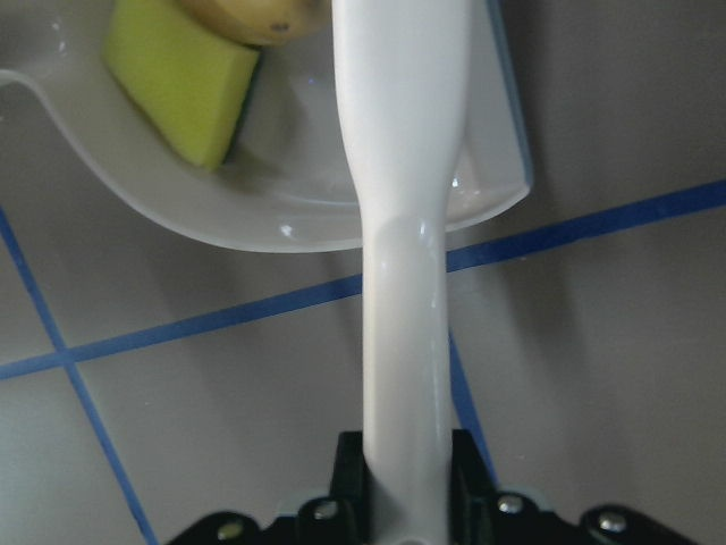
Prompt: How far away from the viewer does the spot at <379, 525> sit?
(A) 13 cm
(B) 7 cm
Response: A

Prompt: How far away from the viewer does the spot at <703, 437> sit?
(A) 39 cm
(B) 64 cm
(C) 107 cm
(D) 23 cm
Response: D

Prompt: How far away from the viewer does the spot at <575, 414> sit?
(A) 43 cm
(B) 25 cm
Response: B

Prompt: How far away from the viewer does the spot at <575, 161> sit?
(A) 21 cm
(B) 37 cm
Response: A

Prompt: How far away from the viewer does the spot at <227, 408> sit?
(A) 22 cm
(B) 30 cm
Response: B

